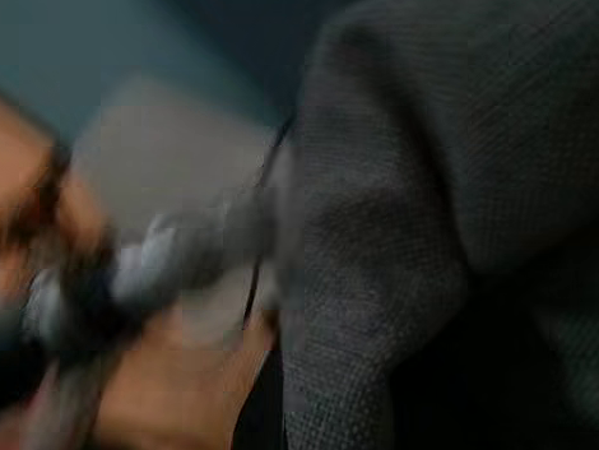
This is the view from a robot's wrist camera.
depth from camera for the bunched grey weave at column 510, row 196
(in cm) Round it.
7 centimetres
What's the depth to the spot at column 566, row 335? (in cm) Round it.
8 centimetres
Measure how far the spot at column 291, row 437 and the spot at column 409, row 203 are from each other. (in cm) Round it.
3 centimetres
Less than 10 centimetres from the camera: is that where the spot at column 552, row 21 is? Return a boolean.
true
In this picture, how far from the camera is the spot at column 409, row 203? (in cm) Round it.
7 centimetres
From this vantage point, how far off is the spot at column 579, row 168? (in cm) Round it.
6 centimetres
